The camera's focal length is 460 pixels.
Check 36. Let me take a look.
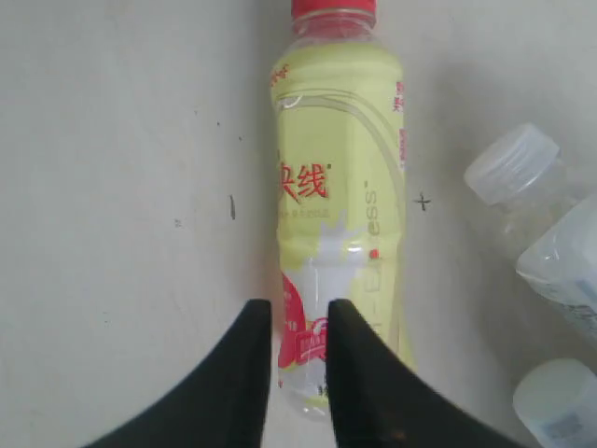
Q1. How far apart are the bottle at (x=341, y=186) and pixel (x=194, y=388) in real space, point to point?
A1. Roughly 5.3 in.

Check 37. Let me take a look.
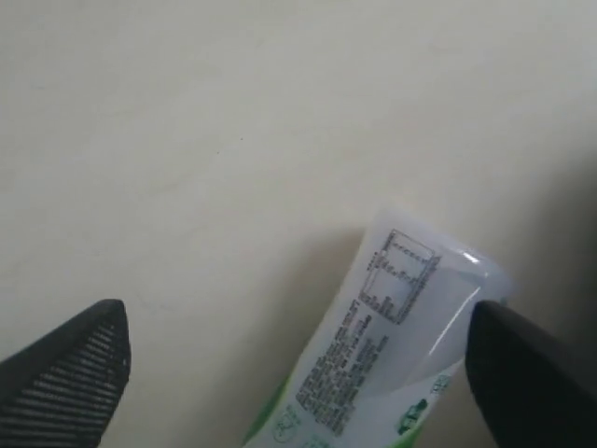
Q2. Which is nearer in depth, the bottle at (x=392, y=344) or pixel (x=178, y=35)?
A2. It looks like the bottle at (x=392, y=344) is nearer.

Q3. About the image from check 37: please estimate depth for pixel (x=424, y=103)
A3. It's 9.6 in away.

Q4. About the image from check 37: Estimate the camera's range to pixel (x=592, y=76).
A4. It's 9.3 in away.

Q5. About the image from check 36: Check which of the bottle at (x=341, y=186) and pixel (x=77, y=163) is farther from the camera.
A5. Pixel (x=77, y=163) is farther.

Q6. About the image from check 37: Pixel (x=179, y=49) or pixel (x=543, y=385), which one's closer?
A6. Pixel (x=543, y=385) is closest.

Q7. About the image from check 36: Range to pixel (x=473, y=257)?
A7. 10.3 in or so.

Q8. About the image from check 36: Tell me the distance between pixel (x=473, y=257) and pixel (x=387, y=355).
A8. ~7.5 in

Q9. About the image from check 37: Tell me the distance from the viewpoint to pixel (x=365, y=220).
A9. About 9.7 in from the camera.

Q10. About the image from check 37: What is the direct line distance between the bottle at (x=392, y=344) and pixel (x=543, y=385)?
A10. Just about 3.8 in.

